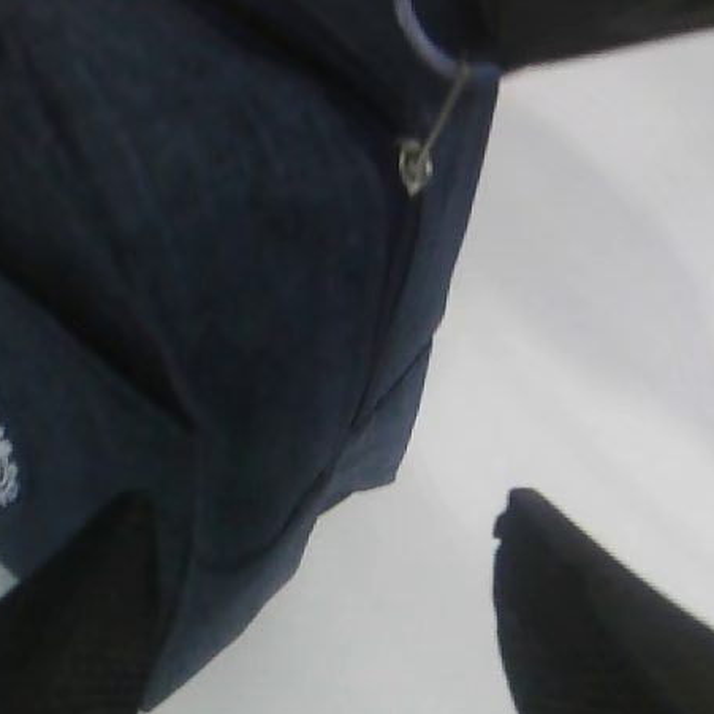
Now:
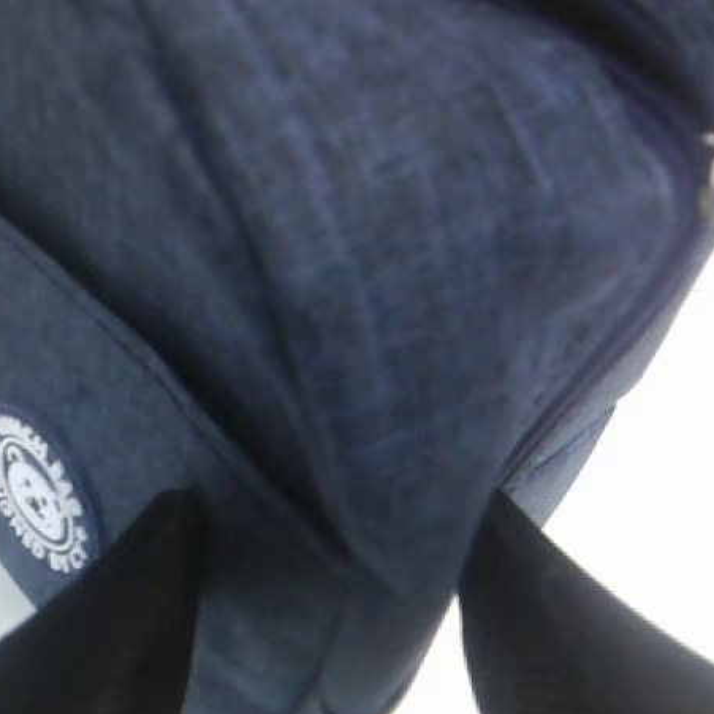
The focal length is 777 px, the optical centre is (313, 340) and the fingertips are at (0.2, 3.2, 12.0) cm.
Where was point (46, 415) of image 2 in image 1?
out of view
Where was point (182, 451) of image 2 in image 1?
[77, 384]
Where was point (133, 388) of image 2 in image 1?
[38, 341]
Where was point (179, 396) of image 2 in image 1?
[71, 341]
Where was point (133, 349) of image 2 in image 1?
[34, 311]
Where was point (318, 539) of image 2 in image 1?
[178, 427]
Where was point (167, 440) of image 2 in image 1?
[65, 378]
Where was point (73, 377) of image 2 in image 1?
out of view
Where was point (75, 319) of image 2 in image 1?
out of view
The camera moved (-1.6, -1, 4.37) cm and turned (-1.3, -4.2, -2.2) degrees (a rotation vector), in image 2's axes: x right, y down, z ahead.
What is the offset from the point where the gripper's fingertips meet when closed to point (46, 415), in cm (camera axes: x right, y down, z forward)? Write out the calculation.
Same point in image 1: out of view, so can't triangulate
Depth ~ 13.5 cm
Right of the camera = (x - centre x) * depth / focal length = (46 - 313) * 13.5 / 777 = -4.6 cm
Down from the camera = (y - centre y) * depth / focal length = (415 - 340) * 13.5 / 777 = 1.3 cm
From the fingertips = (right, down, depth) - fingertips = (-4.6, 1.3, 13.5) - (0.2, 3.2, 12.0) = (-4.8, -1.9, 1.5) cm
Between the fingers? no
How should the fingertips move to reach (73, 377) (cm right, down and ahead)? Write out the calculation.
Same point in image 1: out of view, so can't triangulate
Depth ~ 12.5 cm
Right of the camera = (x - centre x) * depth / focal length = (73 - 313) * 12.5 / 777 = -3.9 cm
Down from the camera = (y - centre y) * depth / focal length = (377 - 340) * 12.5 / 777 = 0.6 cm
From the fingertips = (right, down, depth) - fingertips = (-3.9, 0.6, 12.5) - (0.2, 3.2, 12.0) = (-4.1, -2.6, 0.5) cm
Between the fingers? no
